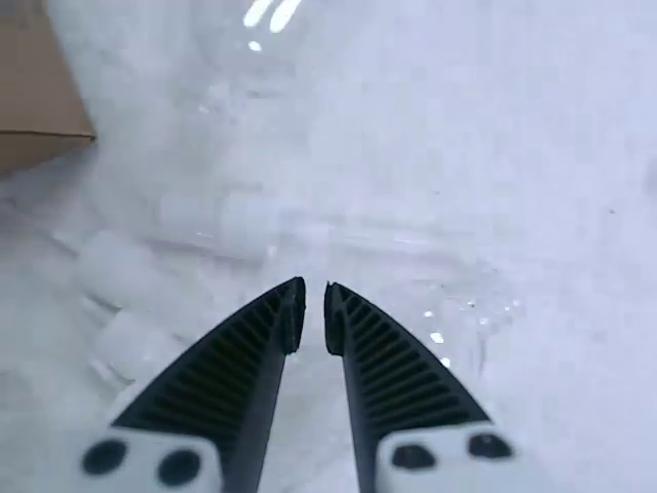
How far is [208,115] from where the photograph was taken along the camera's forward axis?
0.17 meters

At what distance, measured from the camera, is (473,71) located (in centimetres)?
16.5

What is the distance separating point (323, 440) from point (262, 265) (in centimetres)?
7.5

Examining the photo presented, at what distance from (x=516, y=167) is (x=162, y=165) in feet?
0.42

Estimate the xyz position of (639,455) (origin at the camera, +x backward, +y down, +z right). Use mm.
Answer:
(-184, 83, 120)

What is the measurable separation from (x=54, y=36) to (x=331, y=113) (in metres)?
0.10

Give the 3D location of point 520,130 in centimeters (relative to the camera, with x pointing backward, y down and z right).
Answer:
(-16.7, -4.2, 6.6)

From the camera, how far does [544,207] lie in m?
0.17

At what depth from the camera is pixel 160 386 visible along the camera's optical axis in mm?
92

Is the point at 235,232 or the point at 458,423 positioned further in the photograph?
the point at 235,232

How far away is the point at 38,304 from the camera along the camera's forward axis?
0.589ft

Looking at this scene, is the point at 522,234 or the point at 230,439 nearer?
the point at 230,439

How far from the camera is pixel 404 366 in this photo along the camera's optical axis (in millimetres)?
103

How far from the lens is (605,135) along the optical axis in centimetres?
16.7

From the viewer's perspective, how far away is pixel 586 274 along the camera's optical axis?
0.17 m

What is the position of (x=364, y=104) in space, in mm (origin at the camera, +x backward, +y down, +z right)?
(-167, -51, 10)

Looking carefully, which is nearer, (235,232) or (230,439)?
(230,439)

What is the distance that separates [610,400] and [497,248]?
0.248ft

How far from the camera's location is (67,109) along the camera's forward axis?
6.23 inches

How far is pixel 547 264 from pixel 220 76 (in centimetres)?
13.8

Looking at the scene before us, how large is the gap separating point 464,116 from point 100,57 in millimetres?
131
